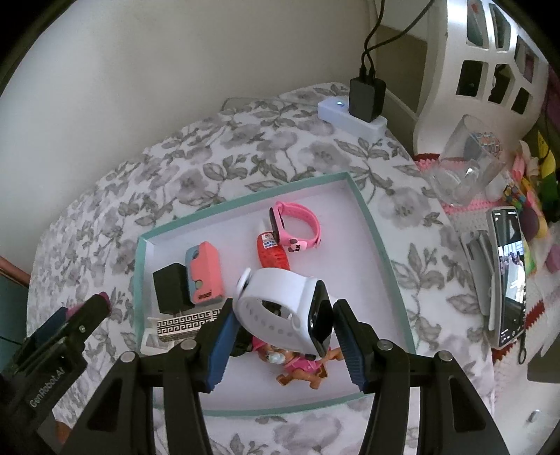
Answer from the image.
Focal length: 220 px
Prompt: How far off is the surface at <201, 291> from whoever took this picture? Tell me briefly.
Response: Approximately 8.4 in.

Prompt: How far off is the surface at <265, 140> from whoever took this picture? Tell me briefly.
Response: Approximately 12.6 in.

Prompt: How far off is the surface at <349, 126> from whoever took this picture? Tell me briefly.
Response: Approximately 11.4 in.

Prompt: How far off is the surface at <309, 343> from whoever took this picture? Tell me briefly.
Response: Approximately 3.6 in.

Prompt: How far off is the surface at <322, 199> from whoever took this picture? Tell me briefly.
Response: Approximately 10.0 in.

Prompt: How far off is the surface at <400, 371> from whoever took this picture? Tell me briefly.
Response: Approximately 2.2 in.

